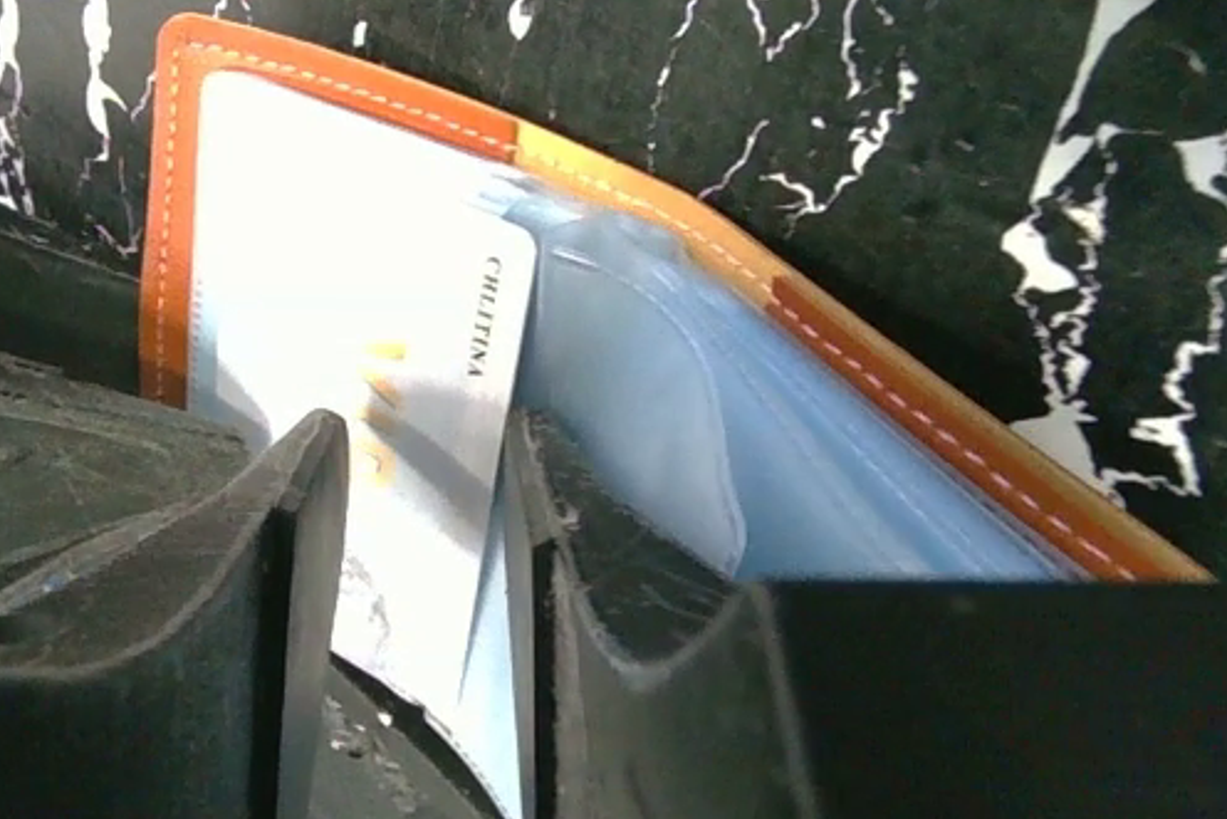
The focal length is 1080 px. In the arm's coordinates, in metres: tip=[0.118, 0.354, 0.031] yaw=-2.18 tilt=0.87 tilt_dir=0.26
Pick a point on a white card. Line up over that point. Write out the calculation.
White card: at (367, 332)
Where the gripper would land: (436, 424)
Offset right in the picture ≈ -0.012 m
Offset up in the picture ≈ 0.011 m
Picture right, in the arm's axes = (cos(yaw), sin(yaw)) = (cos(-2.18), sin(-2.18)) = (-0.572, -0.820)
Picture up, in the arm's axes = (-sin(yaw), cos(yaw)) = (0.820, -0.572)
Move = offset right × picture right + offset up × picture up = -0.012 × (-0.572, -0.820) + 0.011 × (0.820, -0.572) = (0.016, 0.004) m
Target = tip + move = (0.118, 0.354) + (0.016, 0.004) = (0.134, 0.358) m
Distance to move = √(0.016² + 0.004²) = 0.016 m
Lined up before the move (within 0.02 m)? 0.016 < 0.02, so yes
